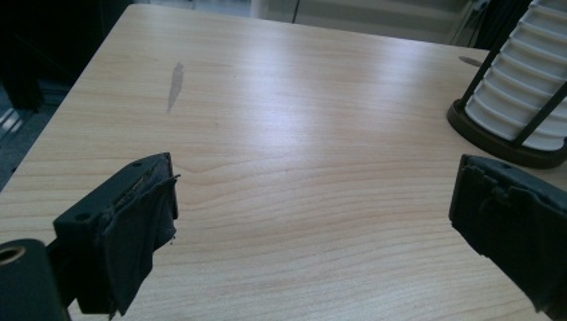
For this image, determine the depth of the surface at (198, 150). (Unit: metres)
approximately 0.190 metres
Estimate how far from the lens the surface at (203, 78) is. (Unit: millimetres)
approximately 269 millimetres
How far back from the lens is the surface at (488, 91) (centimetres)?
approximately 26.0 centimetres
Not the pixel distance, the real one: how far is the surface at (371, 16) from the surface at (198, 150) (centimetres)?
approximately 175.2 centimetres
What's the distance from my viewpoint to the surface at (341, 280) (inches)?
approximately 5.4 inches
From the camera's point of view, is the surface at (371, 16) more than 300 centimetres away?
no
